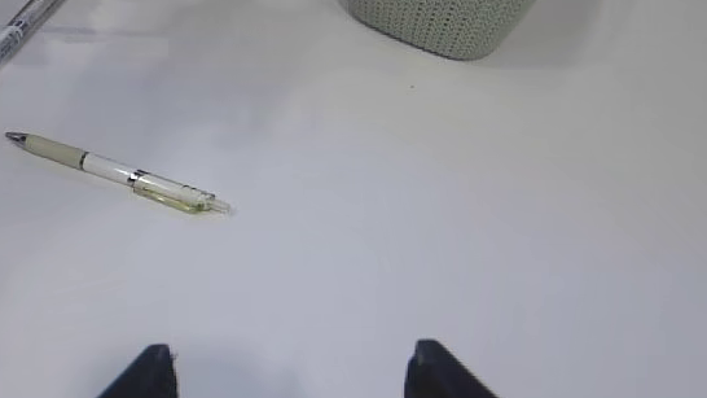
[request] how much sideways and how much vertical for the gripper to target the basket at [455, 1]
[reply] 4.7 in to the right; 1.3 in up
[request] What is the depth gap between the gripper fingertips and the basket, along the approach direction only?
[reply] 13.9 in
